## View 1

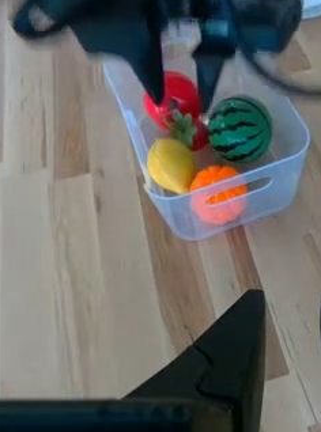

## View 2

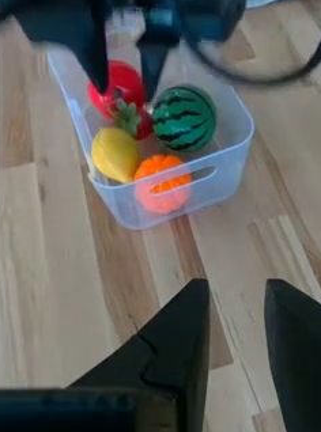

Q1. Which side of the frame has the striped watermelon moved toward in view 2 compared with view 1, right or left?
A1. left

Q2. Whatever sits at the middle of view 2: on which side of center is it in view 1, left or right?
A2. right

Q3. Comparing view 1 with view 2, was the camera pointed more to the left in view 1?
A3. yes

